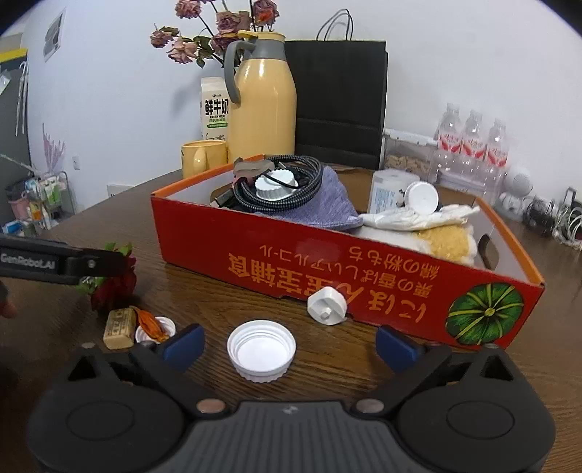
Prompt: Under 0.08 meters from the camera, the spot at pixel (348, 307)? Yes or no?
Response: No

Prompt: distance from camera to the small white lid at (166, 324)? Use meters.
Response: 0.169 meters or so.

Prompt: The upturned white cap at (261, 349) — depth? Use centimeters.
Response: 15.4 centimeters, roughly.

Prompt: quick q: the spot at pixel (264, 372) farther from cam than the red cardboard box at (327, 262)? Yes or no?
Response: No

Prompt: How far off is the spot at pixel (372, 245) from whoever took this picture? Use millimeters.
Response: Roughly 157 millimeters from the viewpoint.

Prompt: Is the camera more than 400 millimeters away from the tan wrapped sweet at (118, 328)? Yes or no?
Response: No

